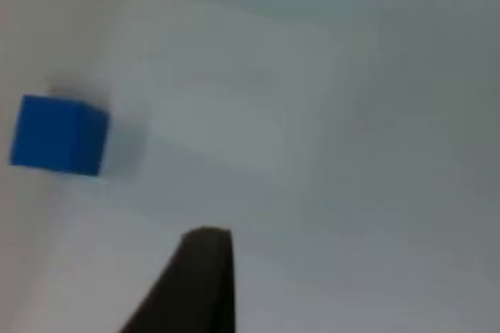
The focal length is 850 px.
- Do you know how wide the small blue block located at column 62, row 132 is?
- Around 3.8 cm.
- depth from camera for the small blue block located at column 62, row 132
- Around 35.7 cm.
